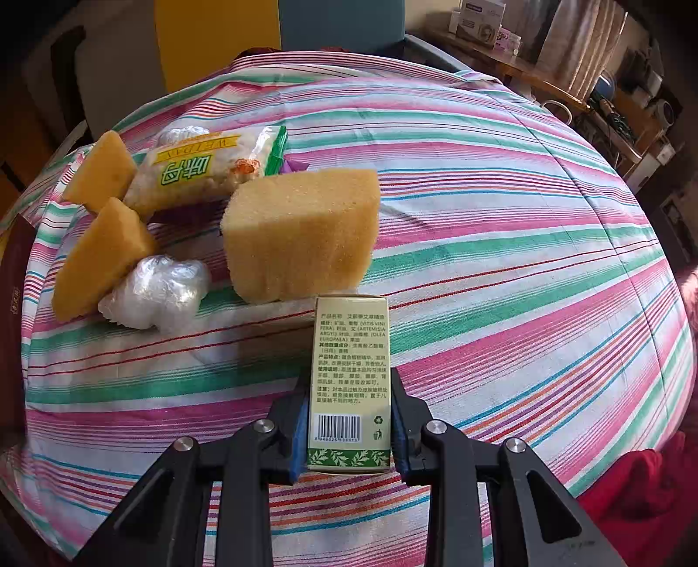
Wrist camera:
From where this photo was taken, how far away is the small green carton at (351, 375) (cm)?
around 9.6 centimetres
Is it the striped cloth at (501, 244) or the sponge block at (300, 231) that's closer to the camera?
the sponge block
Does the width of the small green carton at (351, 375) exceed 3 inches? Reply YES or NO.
NO
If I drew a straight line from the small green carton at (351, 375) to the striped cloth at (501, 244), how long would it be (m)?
around 0.143 metres
